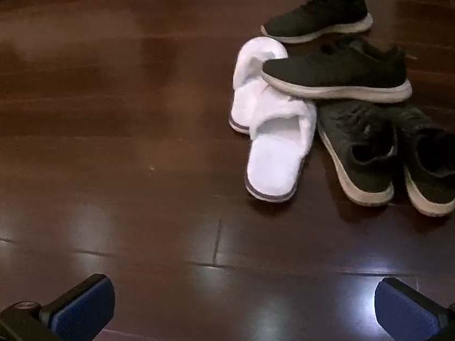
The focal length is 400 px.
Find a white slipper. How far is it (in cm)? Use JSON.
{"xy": [282, 122], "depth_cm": 64.8}
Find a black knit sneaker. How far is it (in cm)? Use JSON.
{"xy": [349, 68], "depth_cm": 61.2}
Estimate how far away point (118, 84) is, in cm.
78.3
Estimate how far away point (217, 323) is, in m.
0.498
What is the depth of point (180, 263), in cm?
55.0
